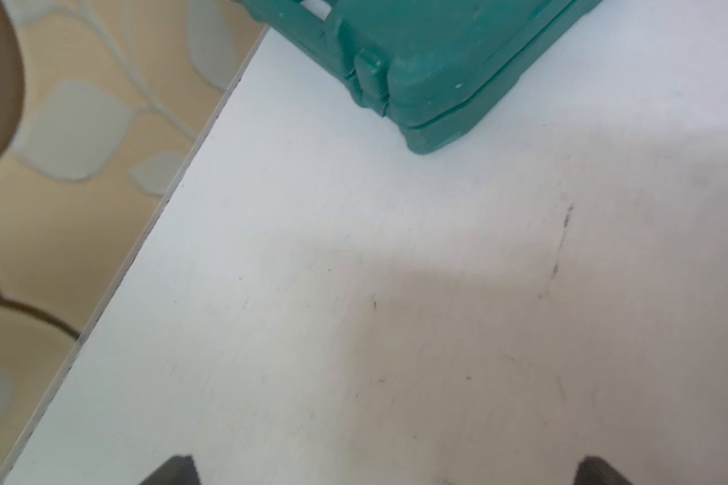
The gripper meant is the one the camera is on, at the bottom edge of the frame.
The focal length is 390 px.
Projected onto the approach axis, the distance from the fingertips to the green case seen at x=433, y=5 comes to 13.7 centimetres.
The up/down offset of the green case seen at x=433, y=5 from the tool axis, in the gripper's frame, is 10.4 centimetres up.
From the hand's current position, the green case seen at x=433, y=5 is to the right.
